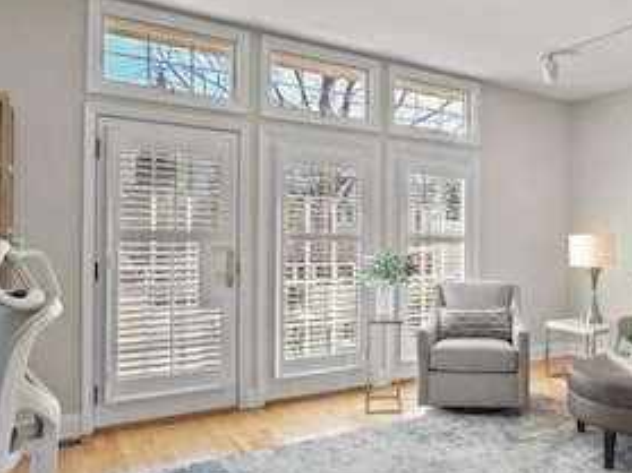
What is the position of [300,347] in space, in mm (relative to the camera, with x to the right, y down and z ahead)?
(-52, 862, 4630)

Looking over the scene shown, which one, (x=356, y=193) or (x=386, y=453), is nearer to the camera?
(x=386, y=453)

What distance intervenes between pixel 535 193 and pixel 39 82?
13.9 feet

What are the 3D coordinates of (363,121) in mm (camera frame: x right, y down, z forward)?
(456, -957, 4870)

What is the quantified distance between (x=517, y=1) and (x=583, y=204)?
9.48 feet

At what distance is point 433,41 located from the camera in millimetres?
4422

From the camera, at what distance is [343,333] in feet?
15.7

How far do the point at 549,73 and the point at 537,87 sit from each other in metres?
1.12

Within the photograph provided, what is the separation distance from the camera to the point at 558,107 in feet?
19.1

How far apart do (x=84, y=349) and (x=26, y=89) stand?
159 centimetres

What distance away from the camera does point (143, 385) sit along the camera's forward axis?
4197 millimetres

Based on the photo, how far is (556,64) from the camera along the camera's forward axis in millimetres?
4401

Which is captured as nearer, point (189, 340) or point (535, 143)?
point (189, 340)

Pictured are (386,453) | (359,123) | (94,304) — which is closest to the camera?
(386,453)

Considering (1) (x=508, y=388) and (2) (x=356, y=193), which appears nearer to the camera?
(1) (x=508, y=388)

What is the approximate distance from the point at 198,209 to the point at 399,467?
2242mm

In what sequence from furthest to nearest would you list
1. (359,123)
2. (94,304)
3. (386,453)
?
(359,123) → (94,304) → (386,453)

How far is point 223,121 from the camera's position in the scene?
14.4 feet

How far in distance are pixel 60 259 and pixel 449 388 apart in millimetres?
2572

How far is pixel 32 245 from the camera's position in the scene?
3.96m

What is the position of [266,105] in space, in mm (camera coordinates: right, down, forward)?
(-287, -961, 4494)

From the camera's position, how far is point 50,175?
13.2 feet

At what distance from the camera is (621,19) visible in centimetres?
361
